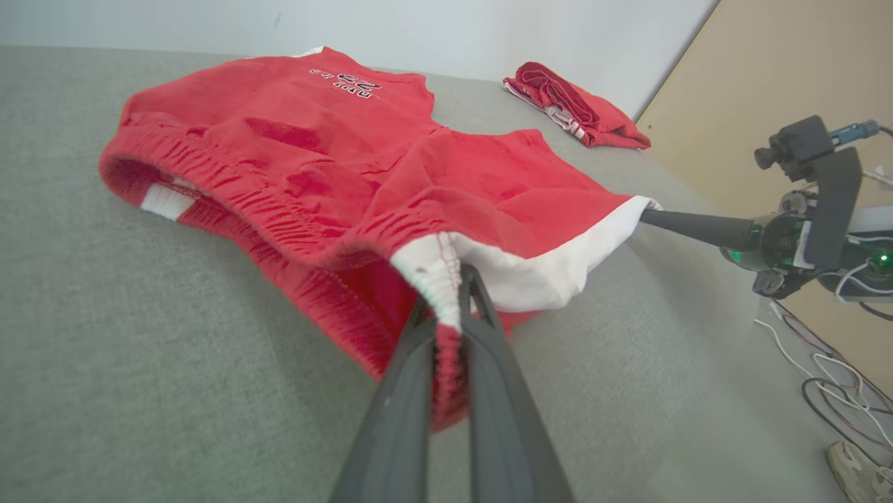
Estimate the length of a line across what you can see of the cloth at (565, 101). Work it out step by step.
Actual size ≈ 21.4 cm
Edges: (518, 68), (633, 148)
Size in pixels = √((633 − 518)² + (148 − 68)²) = 140 px
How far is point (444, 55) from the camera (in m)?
0.648
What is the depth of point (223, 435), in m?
0.120
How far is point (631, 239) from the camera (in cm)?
32.4
